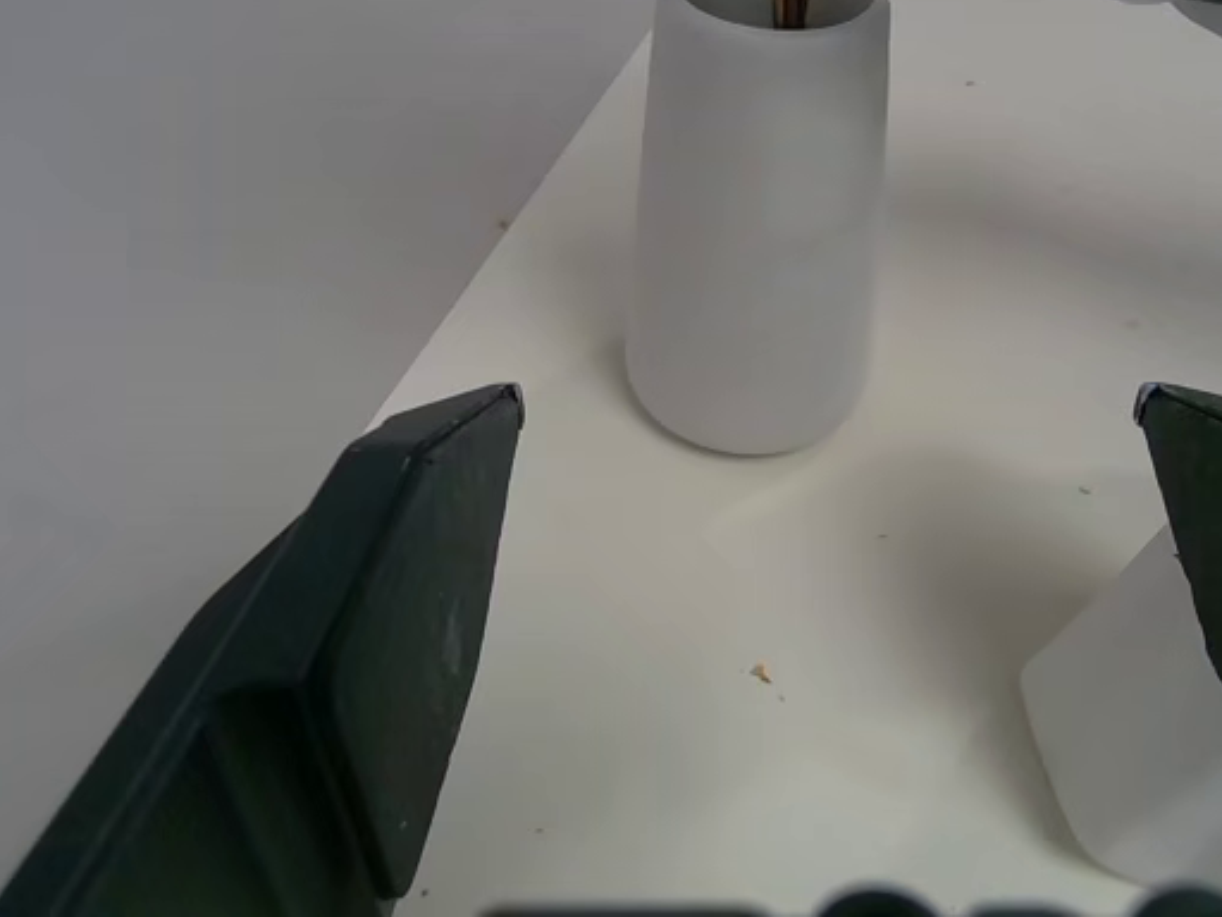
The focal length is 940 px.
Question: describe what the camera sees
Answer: Two dark gripper fingers over a white surface with scattered specks, a tall white container with something thin inside it, and another white object partly hidden at the lower right.

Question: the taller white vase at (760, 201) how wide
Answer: about 68 millimeters

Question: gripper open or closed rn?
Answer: It's open, with a wide gap between the fingers.

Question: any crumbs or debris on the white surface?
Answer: Yes, a few small bits.

